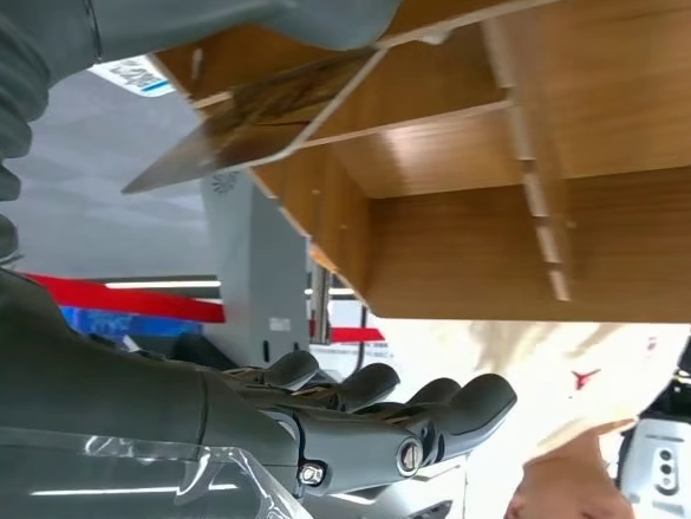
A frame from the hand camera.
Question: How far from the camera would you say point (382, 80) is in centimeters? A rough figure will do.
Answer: 16 cm

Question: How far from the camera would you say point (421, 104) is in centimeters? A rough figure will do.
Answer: 15 cm

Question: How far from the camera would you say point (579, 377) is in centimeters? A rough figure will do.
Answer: 70 cm

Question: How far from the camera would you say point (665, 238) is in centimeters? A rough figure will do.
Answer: 19 cm

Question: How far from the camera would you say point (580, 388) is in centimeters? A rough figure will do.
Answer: 71 cm

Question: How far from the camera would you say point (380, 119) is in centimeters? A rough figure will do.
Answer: 15 cm

